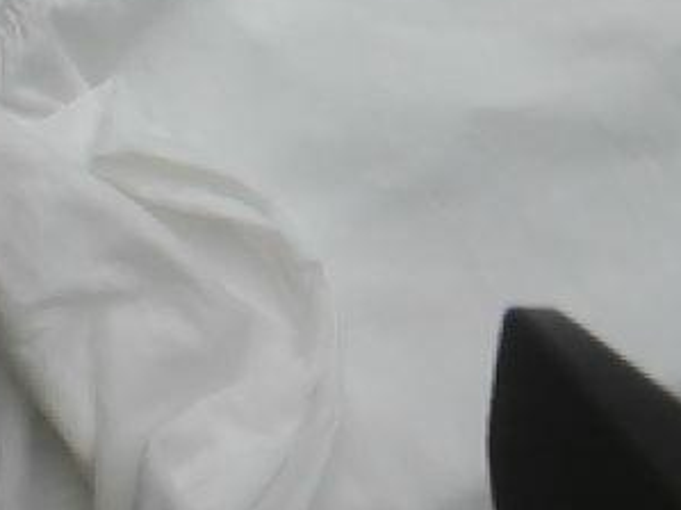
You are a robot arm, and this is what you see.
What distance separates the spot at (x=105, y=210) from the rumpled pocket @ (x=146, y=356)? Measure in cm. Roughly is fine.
Approximately 4 cm
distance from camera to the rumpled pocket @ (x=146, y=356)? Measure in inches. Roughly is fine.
Approximately 11 in
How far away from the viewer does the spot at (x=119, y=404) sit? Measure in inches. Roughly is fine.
Approximately 10 in
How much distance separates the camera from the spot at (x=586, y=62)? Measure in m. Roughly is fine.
Approximately 0.34 m
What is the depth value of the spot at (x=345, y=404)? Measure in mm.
Approximately 304 mm
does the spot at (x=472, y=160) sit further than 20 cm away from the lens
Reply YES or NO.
YES
